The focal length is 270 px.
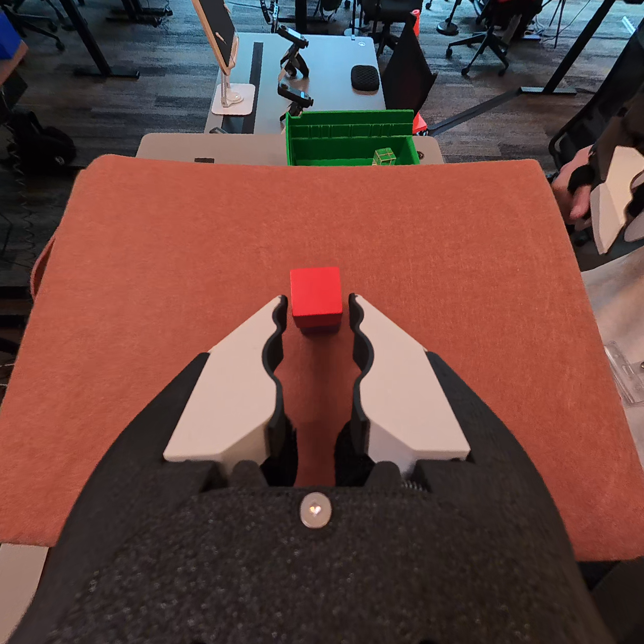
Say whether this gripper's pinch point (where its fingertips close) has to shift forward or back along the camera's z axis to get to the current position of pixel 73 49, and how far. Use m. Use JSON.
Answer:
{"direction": "forward", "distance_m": 2.506}

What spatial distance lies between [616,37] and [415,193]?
5.57 metres

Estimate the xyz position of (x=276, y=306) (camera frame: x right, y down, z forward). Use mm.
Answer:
(-20, -7, 119)

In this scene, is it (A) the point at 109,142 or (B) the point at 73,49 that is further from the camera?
(B) the point at 73,49

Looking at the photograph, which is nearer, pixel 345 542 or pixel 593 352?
pixel 345 542

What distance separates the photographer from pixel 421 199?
0.20 m

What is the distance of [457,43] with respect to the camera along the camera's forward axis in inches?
109.38

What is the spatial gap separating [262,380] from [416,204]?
0.608 feet

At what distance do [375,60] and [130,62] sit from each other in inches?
108.47

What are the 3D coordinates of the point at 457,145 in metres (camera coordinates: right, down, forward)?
(1.167, -1.520, 2.330)

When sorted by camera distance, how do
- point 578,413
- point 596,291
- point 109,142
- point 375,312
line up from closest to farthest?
point 375,312 → point 578,413 → point 596,291 → point 109,142

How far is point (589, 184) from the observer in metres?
0.27

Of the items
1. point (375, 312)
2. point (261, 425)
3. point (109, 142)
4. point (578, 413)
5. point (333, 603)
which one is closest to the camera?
point (333, 603)

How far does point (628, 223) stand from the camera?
298 millimetres

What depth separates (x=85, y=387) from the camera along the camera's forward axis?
0.17 metres

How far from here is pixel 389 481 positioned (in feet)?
0.19

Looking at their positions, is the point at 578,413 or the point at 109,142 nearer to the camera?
the point at 578,413

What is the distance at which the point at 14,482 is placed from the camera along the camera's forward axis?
0.492 ft

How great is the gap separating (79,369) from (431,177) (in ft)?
0.91

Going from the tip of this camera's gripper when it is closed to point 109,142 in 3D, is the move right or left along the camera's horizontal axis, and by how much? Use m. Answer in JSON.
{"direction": "left", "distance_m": 1.705}

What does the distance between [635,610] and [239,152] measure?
4.717 feet

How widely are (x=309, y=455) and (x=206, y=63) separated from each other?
12.523 ft

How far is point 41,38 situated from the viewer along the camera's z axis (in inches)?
106.69

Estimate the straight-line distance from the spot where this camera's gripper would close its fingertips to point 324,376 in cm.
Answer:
5.3

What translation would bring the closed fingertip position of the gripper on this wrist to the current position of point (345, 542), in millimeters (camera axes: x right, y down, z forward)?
(4, 52, -107)

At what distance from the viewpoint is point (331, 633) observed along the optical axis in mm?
37

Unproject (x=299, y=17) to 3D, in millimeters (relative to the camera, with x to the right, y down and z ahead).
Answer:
(-173, -2366, 2100)
